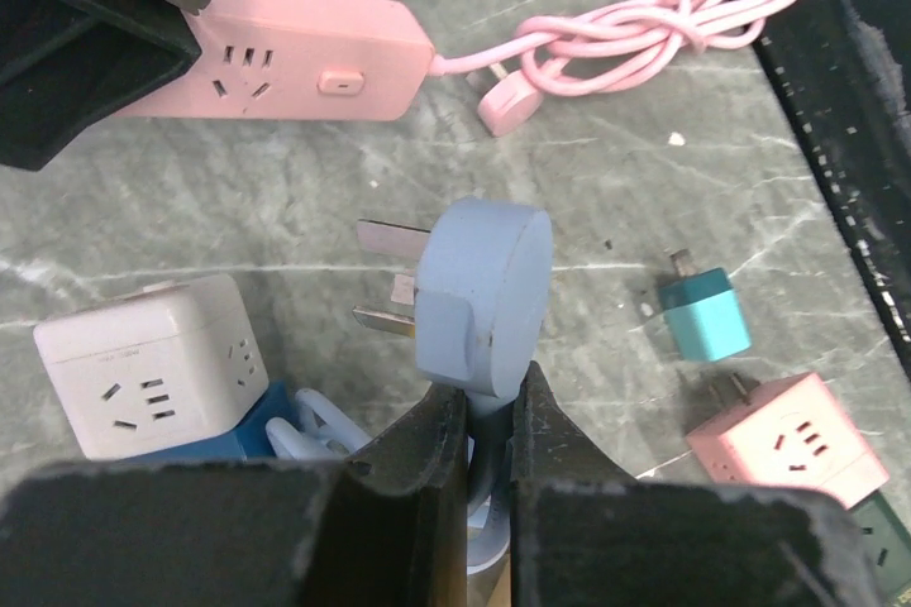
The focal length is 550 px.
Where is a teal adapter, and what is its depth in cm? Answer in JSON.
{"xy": [705, 314], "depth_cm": 27.8}
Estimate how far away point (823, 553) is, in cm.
3.1
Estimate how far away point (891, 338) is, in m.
0.334
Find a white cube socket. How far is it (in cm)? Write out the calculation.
Location: (148, 367)
Edge pixels: (133, 298), (177, 446)
Size in pixels = √((177 - 133)² + (446 - 298)²) = 154 px
Real size ≈ 5.8 cm
Distance = focal length × real size / size in pixels = 550 × 5.8 / 154 = 20.7 cm
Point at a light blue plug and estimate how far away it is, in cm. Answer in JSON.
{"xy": [483, 297], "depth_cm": 9.3}
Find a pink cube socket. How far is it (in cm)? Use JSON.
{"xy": [787, 443], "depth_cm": 25.4}
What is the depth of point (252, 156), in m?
0.305
